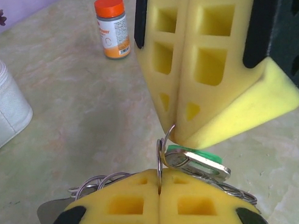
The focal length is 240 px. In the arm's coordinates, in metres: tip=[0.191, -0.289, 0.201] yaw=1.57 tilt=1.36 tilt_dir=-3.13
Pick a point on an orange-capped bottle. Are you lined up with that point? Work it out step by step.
Orange-capped bottle: pixel (112, 27)
Where the gripper would land if lowered vertically: (159, 167)
Error right in the image ≈ -0.093 m
Error up in the image ≈ 0.348 m
Image right, in the arm's axes = (cos(yaw), sin(yaw)) = (cos(1.57), sin(1.57)) = (0.001, 1.000)
Image up, in the arm's axes = (-sin(yaw), cos(yaw)) = (-1.000, 0.001)
Move = error right * image right + error up * image up = -0.093 * (0.001, 1.000) + 0.348 * (-1.000, 0.001) = (-0.348, -0.093) m
New position = tip + move = (0.191, -0.289) + (-0.348, -0.093) = (-0.157, -0.382) m
Length of the move = sqrt((-0.348)^2 + (-0.093)^2) = 0.360 m
Lined up (within 0.02 m)? 0.360 >= 0.02, so no
